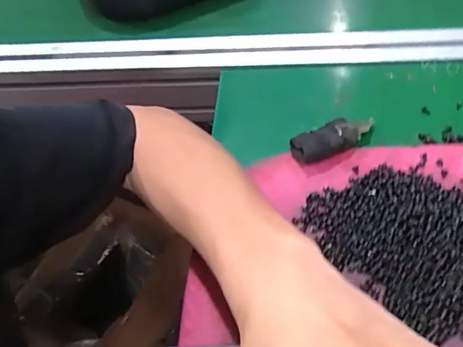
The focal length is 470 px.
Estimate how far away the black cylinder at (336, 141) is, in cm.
35.7
